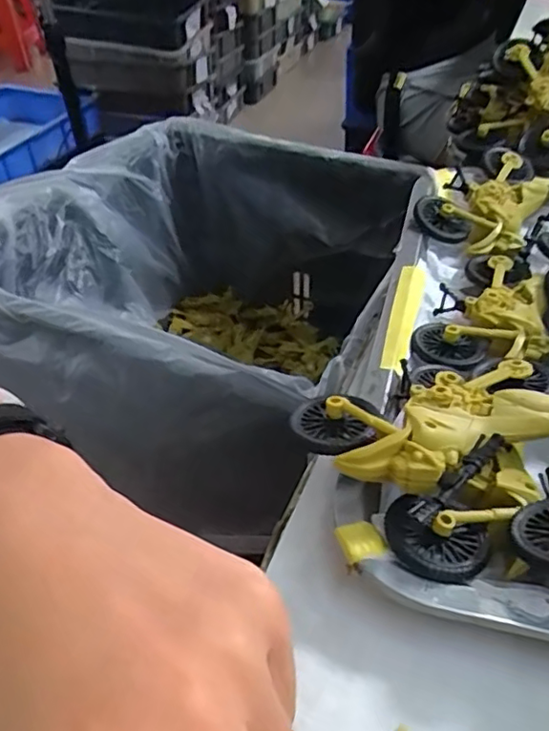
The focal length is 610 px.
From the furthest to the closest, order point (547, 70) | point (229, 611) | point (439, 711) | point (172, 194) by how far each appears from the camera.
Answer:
point (172, 194) > point (547, 70) > point (439, 711) > point (229, 611)

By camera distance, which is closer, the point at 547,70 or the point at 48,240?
the point at 547,70

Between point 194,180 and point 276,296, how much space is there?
21.0cm

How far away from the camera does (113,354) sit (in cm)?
51.7

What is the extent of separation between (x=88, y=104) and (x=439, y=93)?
1.585m

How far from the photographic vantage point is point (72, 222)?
0.716 metres

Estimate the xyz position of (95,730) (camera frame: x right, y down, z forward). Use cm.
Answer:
(-3.4, 6.9, 11.2)

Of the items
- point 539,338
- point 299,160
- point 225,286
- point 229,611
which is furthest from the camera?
point 225,286

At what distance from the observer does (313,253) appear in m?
0.871

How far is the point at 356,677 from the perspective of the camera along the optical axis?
0.663 feet

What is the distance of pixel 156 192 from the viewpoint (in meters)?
0.848

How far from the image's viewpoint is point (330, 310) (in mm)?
936

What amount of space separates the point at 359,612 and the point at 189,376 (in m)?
0.300

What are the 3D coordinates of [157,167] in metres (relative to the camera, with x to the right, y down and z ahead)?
(-0.158, -0.266, 0.851)

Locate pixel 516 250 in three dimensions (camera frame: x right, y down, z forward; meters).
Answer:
(0.150, -0.071, 0.379)

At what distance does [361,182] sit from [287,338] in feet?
0.858

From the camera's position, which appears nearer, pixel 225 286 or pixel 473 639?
pixel 473 639

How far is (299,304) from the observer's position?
3.160 feet

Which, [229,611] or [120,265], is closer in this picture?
[229,611]

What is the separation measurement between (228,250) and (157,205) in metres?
0.146

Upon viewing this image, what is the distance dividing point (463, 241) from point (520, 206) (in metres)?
0.049

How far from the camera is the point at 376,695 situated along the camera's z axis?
0.649 feet

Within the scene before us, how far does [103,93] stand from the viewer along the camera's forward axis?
7.542 feet
